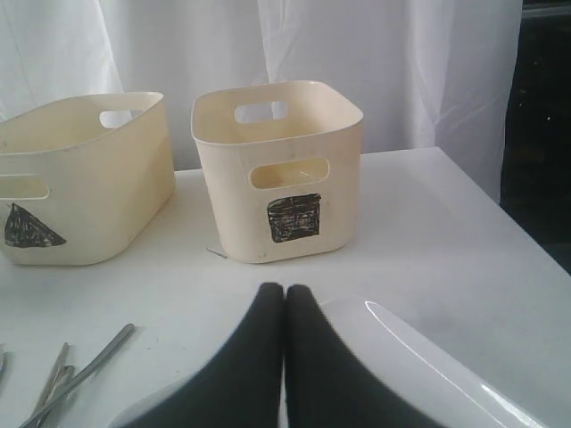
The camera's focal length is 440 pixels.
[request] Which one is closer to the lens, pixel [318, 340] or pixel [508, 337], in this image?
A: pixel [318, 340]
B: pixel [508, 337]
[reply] A
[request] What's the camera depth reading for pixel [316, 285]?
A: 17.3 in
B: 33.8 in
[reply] A
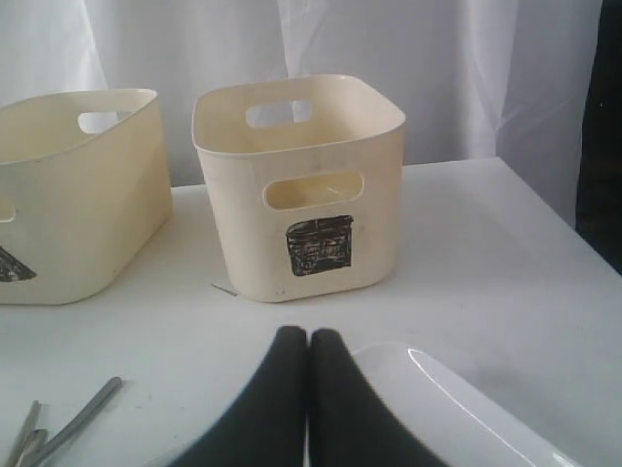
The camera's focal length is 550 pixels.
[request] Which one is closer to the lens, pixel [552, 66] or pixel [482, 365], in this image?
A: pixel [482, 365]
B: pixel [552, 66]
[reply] A
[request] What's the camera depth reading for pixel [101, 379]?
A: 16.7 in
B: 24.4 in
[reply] A
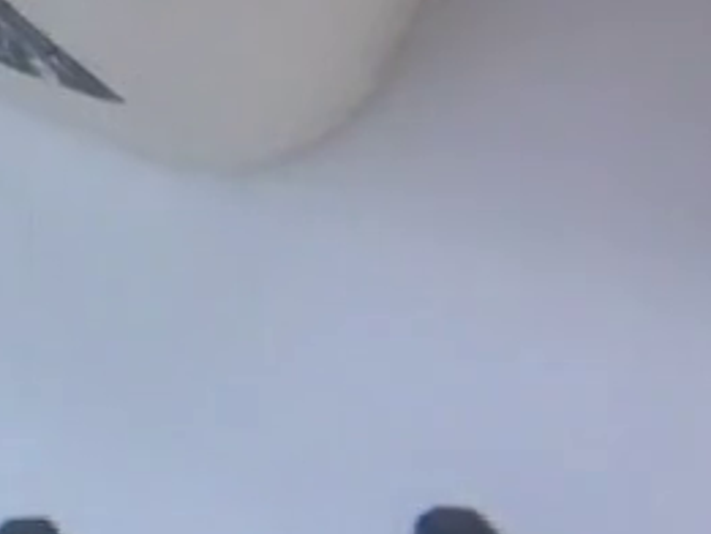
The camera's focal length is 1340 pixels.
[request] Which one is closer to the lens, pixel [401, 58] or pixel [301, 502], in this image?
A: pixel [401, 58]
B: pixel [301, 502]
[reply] B
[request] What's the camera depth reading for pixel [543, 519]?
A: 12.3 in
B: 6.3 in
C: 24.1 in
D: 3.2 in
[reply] A
